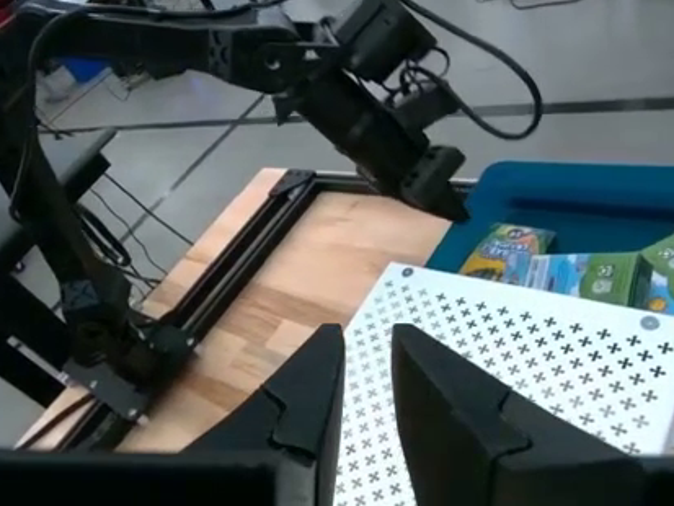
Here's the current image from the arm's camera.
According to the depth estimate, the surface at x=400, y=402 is 10 centimetres from the camera.
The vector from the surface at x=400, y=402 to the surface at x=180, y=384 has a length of 62 centimetres.
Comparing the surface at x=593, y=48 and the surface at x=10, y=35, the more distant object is the surface at x=593, y=48.
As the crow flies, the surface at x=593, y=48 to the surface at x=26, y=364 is 262 centimetres.
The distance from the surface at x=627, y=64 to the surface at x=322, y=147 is 145 centimetres.
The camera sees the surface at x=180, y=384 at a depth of 66 centimetres.
